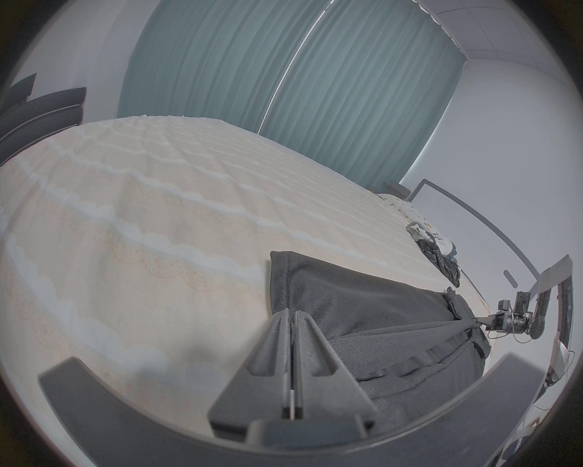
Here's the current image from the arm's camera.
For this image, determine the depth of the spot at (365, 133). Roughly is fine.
1297 mm.
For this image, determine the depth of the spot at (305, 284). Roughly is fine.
125 mm.
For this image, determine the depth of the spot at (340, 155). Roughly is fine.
1432 mm.
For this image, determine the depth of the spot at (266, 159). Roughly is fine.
436 mm.
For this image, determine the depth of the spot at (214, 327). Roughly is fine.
78 mm.
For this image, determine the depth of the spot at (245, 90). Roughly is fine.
1005 mm.
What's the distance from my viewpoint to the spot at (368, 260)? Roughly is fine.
236 mm.
